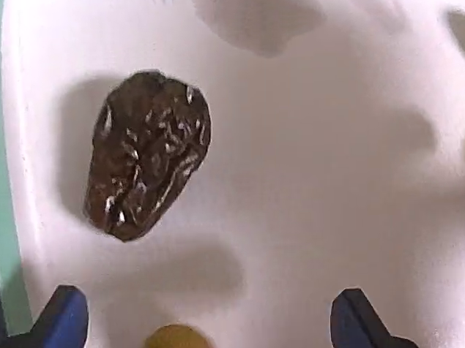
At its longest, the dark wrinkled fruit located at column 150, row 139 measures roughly 0.053 metres.
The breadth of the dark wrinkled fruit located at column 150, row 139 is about 0.034 metres.
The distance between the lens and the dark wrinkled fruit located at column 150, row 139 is 0.135 metres.
